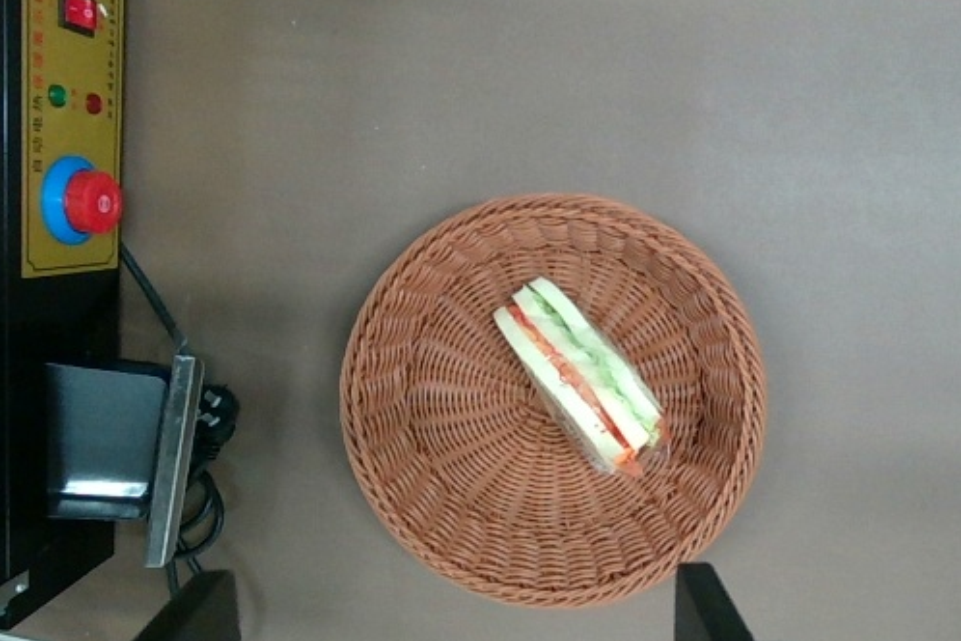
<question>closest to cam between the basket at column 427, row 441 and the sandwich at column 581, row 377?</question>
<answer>The sandwich</answer>
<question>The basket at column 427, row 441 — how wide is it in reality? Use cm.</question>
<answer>29 cm</answer>
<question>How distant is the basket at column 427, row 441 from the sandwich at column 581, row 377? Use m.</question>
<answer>0.16 m</answer>
